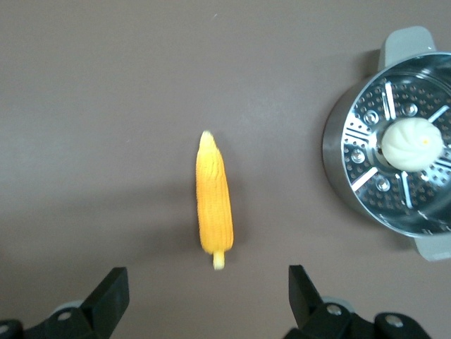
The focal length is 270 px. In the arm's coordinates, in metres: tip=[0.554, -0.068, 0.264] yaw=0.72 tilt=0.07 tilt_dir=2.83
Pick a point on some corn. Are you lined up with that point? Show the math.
Corn: pixel (212, 190)
Going straight down, the gripper lands at: (223, 202)
Gap right in the image ≈ -0.015 m
Gap up in the image ≈ 0.019 m
Image right, in the arm's axes = (cos(yaw), sin(yaw)) = (cos(0.72), sin(0.72)) = (0.752, 0.659)
Image up, in the arm's axes = (-sin(yaw), cos(yaw)) = (-0.659, 0.752)
Move = gap right × image right + gap up × image up = -0.015 × (0.752, 0.659) + 0.019 × (-0.659, 0.752) = (-0.024, 0.004) m
New position = tip + move = (0.554, -0.068) + (-0.024, 0.004) = (0.530, -0.064) m
Length of the move = √((-0.024)² + 0.004²) = 0.024 m
Lined up (within 0.02 m)? 0.024 ≥ 0.02, so no
